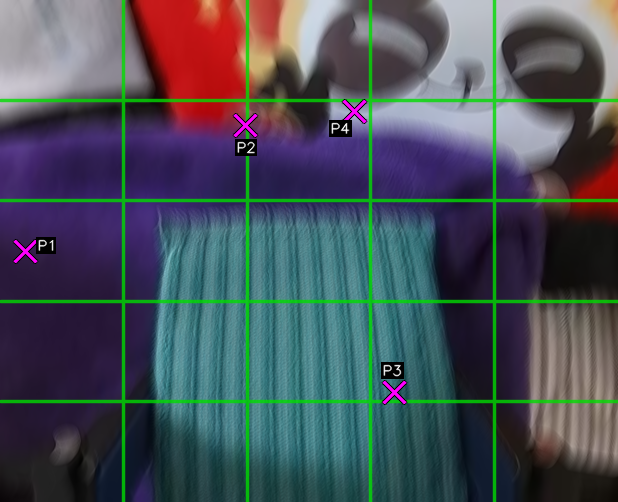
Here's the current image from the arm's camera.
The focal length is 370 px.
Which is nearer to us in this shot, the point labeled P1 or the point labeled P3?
The point labeled P3 sits closer.

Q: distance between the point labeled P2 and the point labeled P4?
Approximately 1.7 inches.

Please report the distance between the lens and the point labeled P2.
The point labeled P2 sits about 5.4 inches away.

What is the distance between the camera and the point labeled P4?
Estimated at 4.8 inches.

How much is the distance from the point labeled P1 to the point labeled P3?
That's roughly 6.8 inches.

